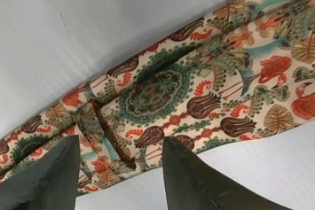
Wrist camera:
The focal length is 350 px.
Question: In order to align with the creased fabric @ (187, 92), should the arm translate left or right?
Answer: Right!

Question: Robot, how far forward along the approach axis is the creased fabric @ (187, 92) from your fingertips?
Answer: The creased fabric @ (187, 92) is 4.5 cm ahead.

